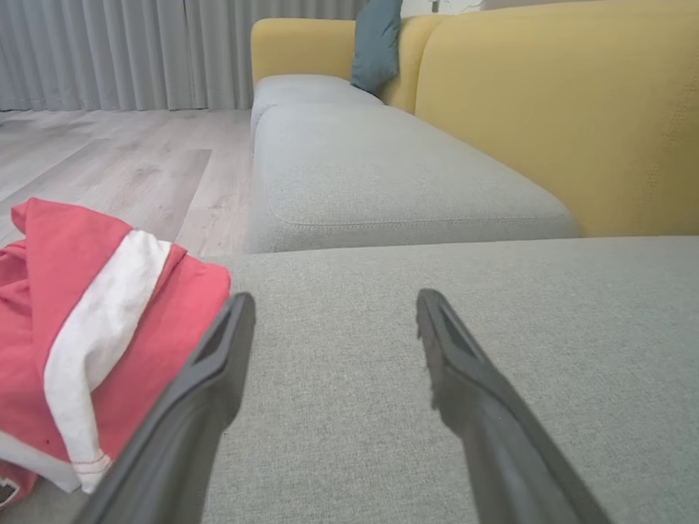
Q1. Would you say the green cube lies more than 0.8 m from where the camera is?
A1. I don't see any green cube in this image.

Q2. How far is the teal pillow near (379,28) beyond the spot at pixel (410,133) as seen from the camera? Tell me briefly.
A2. 0.67 m.

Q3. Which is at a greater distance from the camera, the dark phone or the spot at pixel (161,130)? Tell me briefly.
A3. This image doesn't seem to have a dark phone in it.

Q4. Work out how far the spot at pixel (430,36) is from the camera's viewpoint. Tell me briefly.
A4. The camera is 1.57 m from the spot at pixel (430,36).

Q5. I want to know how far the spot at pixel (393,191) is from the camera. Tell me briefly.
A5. 0.71 m, roughly.

